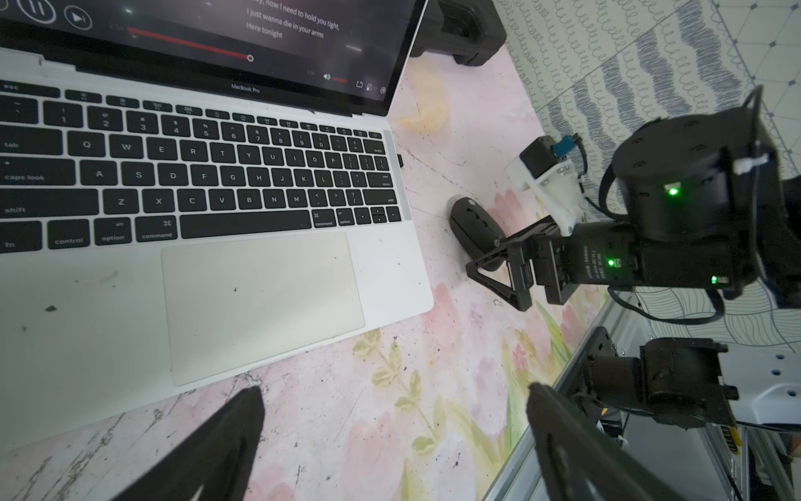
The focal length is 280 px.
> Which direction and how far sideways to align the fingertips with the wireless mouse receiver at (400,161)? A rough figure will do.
6 millimetres right
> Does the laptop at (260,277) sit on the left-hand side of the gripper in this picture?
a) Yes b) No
a)
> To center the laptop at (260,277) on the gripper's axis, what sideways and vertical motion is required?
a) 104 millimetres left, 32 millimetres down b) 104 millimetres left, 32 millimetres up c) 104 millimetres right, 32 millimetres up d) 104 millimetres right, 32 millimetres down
a)
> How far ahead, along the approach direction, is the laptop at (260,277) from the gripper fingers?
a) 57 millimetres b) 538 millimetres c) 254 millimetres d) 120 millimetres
d)
